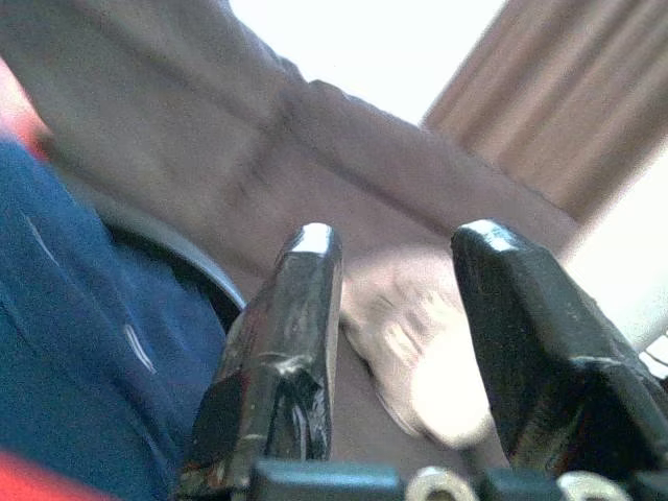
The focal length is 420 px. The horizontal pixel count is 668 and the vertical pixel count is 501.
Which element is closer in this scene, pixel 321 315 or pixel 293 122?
pixel 321 315

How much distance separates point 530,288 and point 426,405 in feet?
2.447

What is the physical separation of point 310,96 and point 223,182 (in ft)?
0.908

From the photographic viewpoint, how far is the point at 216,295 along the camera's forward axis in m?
0.317

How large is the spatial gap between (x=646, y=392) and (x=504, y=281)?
2.4cm

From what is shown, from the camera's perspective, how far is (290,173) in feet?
3.056

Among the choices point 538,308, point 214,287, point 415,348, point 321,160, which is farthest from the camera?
point 321,160

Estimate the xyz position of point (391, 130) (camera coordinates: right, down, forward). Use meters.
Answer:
(0.137, -0.270, 0.999)

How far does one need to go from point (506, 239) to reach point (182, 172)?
2.948 feet

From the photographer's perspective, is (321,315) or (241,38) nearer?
(321,315)

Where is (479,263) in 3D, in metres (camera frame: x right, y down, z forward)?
(0.029, 0.004, 0.084)

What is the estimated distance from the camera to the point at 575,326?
61 millimetres

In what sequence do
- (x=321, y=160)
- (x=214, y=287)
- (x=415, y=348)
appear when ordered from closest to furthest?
1. (x=214, y=287)
2. (x=415, y=348)
3. (x=321, y=160)

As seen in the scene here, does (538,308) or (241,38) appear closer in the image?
(538,308)

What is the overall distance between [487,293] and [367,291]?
2.480 ft

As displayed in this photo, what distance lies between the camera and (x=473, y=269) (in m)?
0.088

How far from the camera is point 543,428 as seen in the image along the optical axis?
0.207ft

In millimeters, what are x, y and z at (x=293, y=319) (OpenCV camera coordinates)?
(-6, 11, 63)

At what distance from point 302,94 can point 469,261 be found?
0.931m

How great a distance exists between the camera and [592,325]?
61mm

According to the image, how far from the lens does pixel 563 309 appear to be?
0.206ft

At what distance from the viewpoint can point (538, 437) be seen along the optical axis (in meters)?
0.065

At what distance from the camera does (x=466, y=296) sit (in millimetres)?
95
